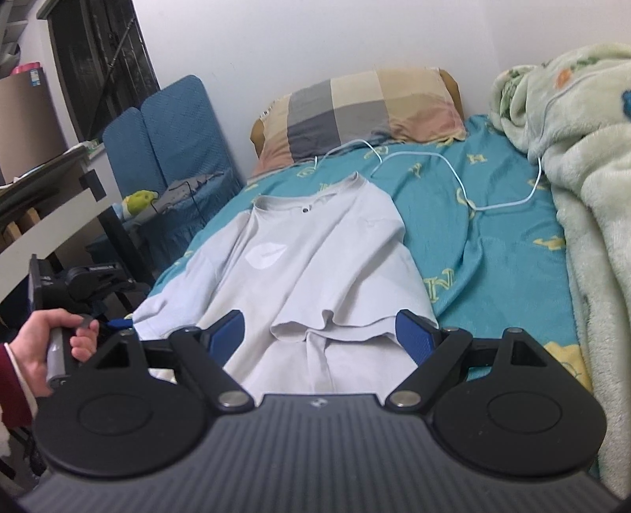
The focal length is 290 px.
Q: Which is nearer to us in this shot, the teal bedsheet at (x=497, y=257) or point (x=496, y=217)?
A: The closer one is the teal bedsheet at (x=497, y=257).
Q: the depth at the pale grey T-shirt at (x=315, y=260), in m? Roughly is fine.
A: About 0.37 m.
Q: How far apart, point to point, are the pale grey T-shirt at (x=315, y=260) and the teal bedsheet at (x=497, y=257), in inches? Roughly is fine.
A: The distance is about 9 in.
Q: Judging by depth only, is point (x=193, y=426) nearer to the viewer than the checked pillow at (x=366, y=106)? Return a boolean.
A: true
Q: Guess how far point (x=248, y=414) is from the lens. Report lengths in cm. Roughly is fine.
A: I'd say 5 cm.
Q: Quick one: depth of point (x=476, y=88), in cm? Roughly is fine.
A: Roughly 100 cm from the viewpoint.
